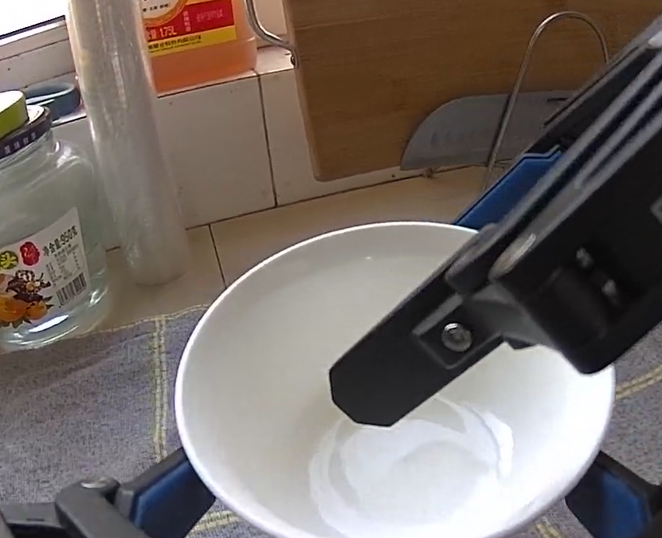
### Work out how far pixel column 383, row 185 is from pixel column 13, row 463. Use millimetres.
About 343 mm

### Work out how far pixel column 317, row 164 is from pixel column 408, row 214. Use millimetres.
About 101 mm

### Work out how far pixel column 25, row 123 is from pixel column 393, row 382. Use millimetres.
About 288 mm

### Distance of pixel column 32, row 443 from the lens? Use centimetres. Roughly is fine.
About 28 cm

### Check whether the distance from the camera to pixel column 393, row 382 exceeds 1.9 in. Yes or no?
Yes

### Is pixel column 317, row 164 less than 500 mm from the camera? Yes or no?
Yes

